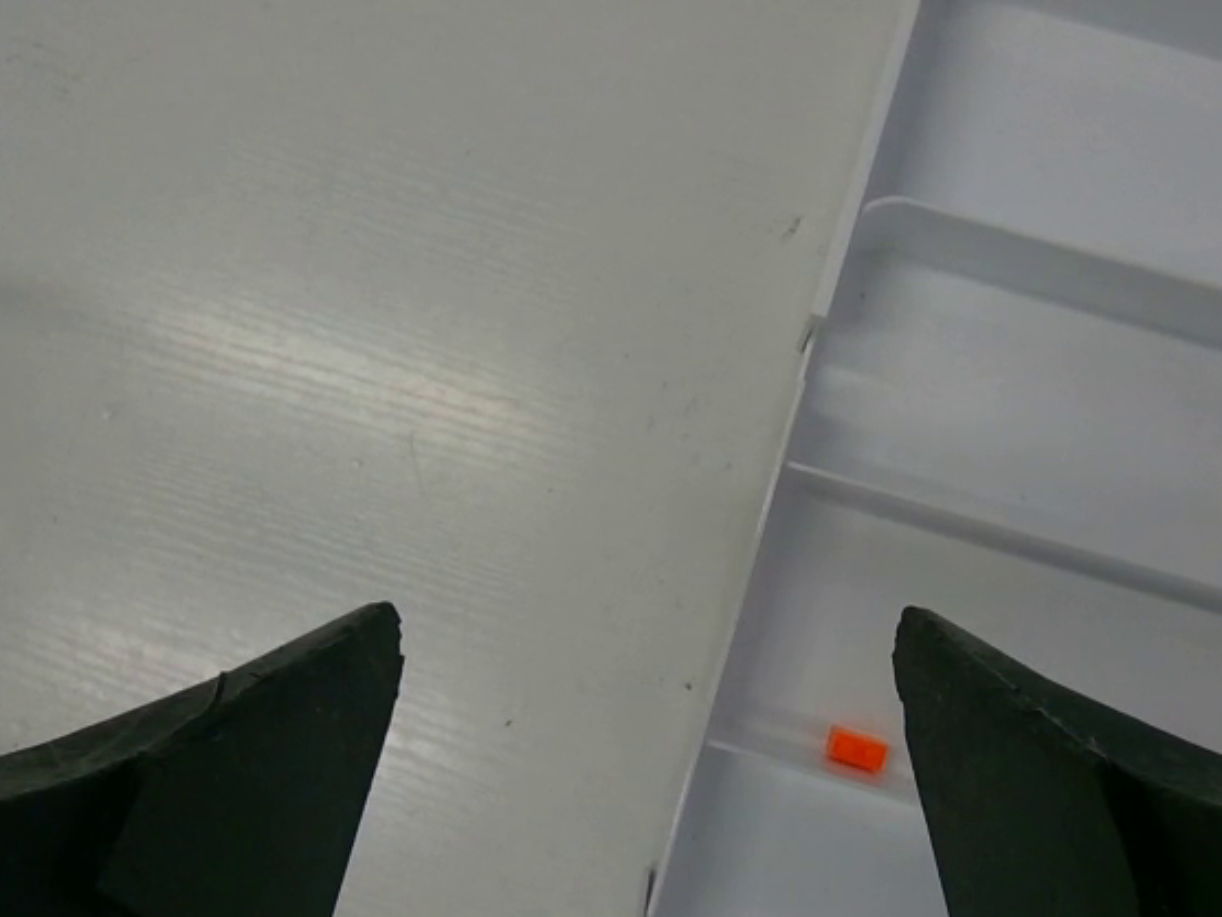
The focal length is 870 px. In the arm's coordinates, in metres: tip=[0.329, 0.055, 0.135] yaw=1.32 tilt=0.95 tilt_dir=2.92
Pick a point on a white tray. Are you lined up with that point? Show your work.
White tray: pixel (1097, 368)
Going straight down, the gripper lands at: (680, 608)
Gap right in the picture ≈ 0.132 m
Gap up in the picture ≈ 0.075 m
Picture right, in the arm's axes = (cos(yaw), sin(yaw)) = (cos(1.32), sin(1.32)) = (0.248, 0.969)
Picture up, in the arm's axes = (-sin(yaw), cos(yaw)) = (-0.969, 0.248)
Move = gap right * picture right + gap up * picture up = 0.132 * (0.248, 0.969) + 0.075 * (-0.969, 0.248) = (-0.040, 0.147) m
Goal = tip + move = (0.329, 0.055) + (-0.040, 0.147) = (0.289, 0.202) m
Distance to move = sqrt((-0.040)^2 + 0.147^2) = 0.152 m
Lined up (within 0.02 m)? 0.152 >= 0.02, so no
